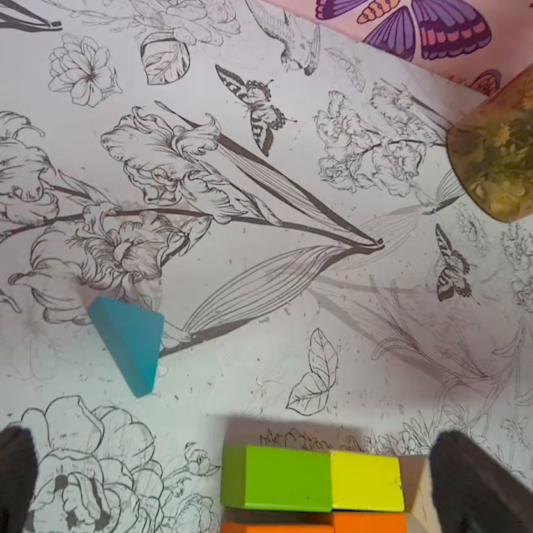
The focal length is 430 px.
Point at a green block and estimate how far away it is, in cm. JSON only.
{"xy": [271, 477], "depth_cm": 24.7}
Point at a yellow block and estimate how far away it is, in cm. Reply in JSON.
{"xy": [365, 477], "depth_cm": 27.6}
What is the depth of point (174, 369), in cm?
27.5
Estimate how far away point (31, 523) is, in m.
0.211
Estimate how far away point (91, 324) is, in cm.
26.2
